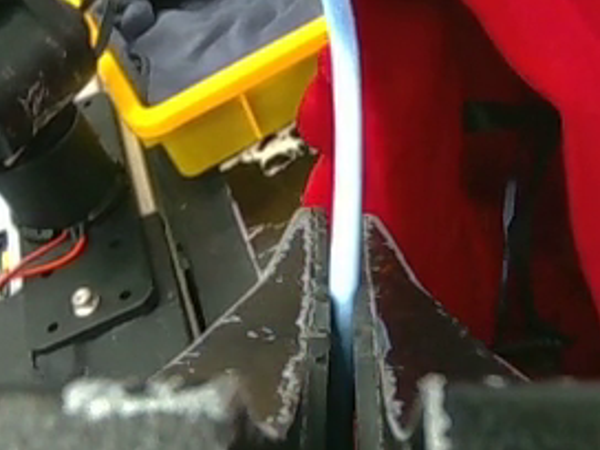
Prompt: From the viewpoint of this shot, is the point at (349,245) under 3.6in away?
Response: No

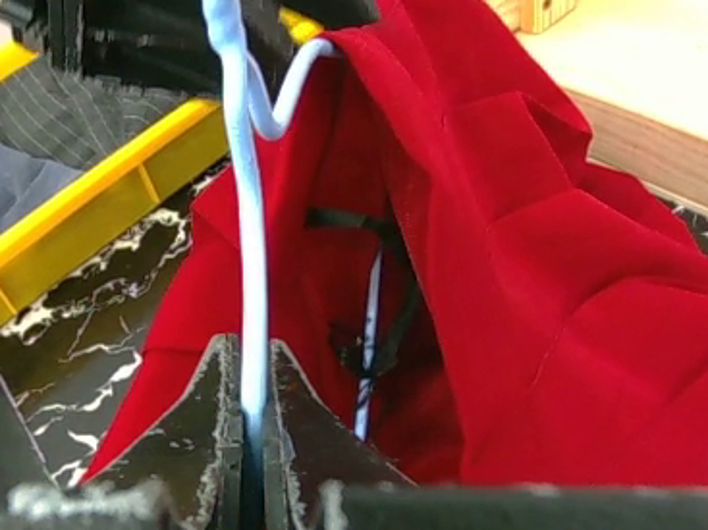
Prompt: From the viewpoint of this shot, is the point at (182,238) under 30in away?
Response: Yes

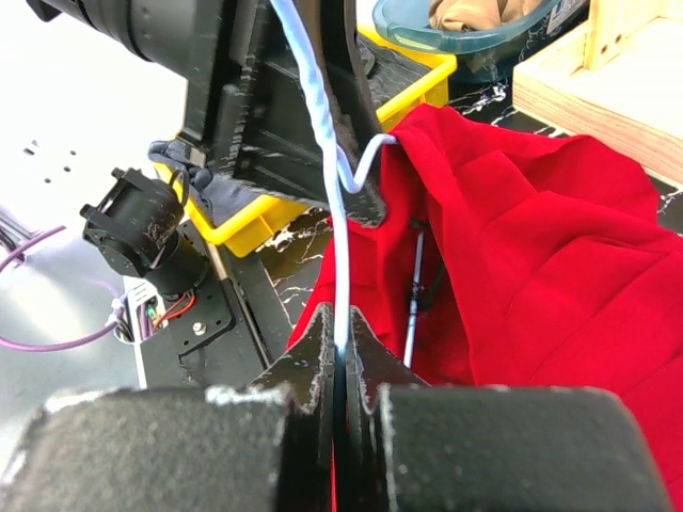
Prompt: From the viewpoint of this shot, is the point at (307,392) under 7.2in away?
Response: Yes

